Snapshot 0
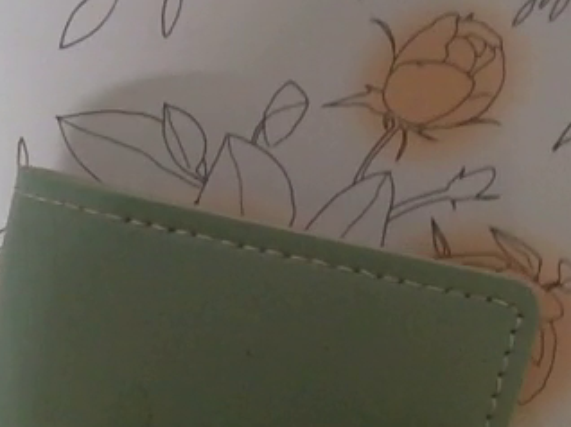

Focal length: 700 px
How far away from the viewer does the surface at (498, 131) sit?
0.108 m
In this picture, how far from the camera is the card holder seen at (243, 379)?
0.090 m
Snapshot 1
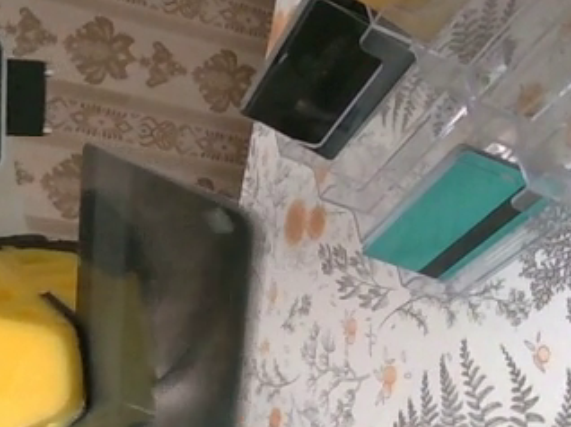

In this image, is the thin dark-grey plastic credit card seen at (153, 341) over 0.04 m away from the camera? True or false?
true
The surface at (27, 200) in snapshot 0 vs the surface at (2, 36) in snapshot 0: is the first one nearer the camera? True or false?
true
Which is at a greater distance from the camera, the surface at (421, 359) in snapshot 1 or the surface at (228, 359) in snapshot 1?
the surface at (421, 359) in snapshot 1
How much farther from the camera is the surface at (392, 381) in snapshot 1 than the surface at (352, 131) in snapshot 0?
0.315 m
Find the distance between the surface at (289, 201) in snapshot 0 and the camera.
0.110 m
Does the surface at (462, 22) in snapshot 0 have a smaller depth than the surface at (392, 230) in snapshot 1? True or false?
true
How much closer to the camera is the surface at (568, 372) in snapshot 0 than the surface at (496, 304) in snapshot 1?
0.247 m
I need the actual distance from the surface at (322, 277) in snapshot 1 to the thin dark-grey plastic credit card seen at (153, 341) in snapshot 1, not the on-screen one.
0.431 m
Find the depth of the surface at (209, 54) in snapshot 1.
0.767 m
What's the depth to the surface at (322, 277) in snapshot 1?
0.531 m
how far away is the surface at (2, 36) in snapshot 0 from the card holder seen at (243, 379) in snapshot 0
0.068 m
